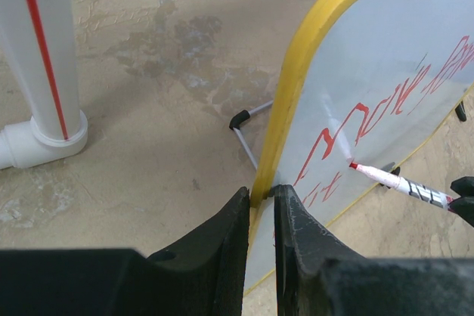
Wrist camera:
- How far across, left or right, is the board located at x=405, y=30 from the jaws?
- 5.7 cm right
- How deep is the marker located at x=410, y=187 relative to the fingertips, in the gripper's pointing direction?
- 3.2 cm
- Where is the marker located at x=410, y=187 left-right relative to the gripper fingers, and how far?
- 8.7 cm right
- Depth reading at the board located at x=405, y=30?
- 13.0 cm
